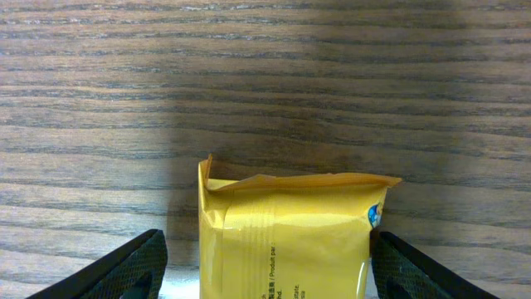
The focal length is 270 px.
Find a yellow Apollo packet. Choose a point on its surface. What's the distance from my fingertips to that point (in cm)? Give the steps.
Where the fingertips would meet: pixel (264, 245), depth ≈ 9.5 cm
Yellow Apollo packet: pixel (286, 227), depth ≈ 7.4 cm
Ahead = object depth − fingertip depth = 7.4 − 9.5 = -2.1 cm
Right of the fingertips ≈ 0.6 cm
Down from the fingertips ≈ -1.3 cm
Total distance = √(ahead² + right² + down²) = √((-2.1)² + 0.6² + (-1.3)²) = 2.5 cm
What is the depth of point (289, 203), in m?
0.08
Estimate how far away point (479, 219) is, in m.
0.10
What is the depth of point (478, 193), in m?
0.09
